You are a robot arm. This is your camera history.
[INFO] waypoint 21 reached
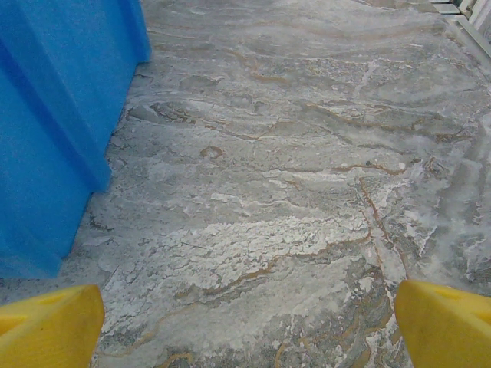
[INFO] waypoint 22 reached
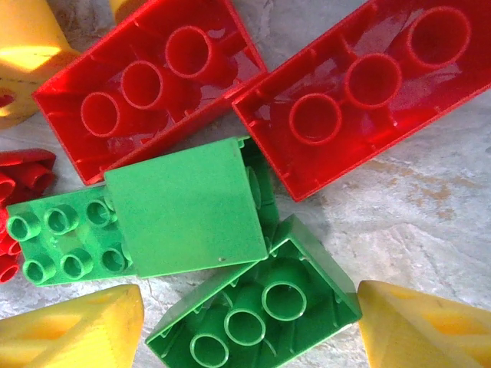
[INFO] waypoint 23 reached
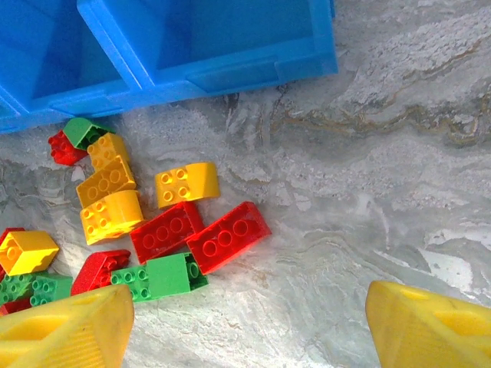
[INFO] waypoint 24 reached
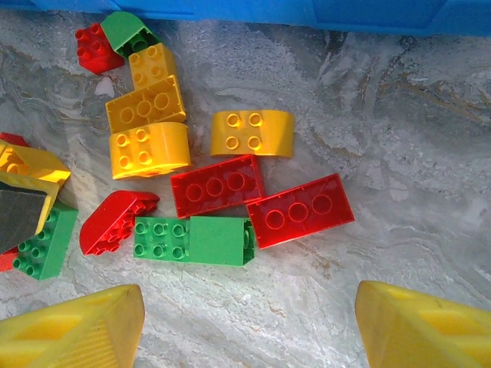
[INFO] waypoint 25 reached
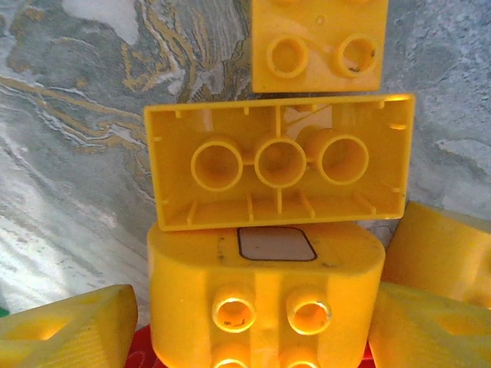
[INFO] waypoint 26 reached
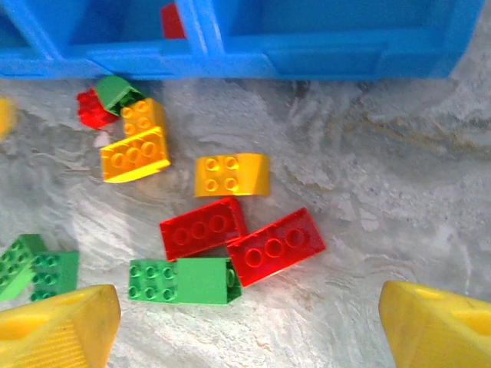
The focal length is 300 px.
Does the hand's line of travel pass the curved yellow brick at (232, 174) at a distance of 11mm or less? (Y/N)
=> N
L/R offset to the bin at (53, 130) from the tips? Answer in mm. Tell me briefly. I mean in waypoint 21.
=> Looks like 89mm to the left.
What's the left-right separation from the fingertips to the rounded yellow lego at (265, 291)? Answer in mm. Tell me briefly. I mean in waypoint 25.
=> About 3mm to the right, I think.
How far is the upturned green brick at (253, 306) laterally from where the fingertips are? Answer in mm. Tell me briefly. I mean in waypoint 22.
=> For the upturned green brick at (253, 306): 1mm to the right.
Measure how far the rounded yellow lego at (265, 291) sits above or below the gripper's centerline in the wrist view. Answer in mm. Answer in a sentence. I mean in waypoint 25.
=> I'd say 22mm up.
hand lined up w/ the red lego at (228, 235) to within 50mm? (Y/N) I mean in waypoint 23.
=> N
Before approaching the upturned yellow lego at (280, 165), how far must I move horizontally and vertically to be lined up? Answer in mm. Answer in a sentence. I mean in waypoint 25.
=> Move the gripper 8mm to the right and 41mm up.
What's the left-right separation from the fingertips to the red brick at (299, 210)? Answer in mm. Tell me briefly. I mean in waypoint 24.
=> 34mm to the right, roughly.
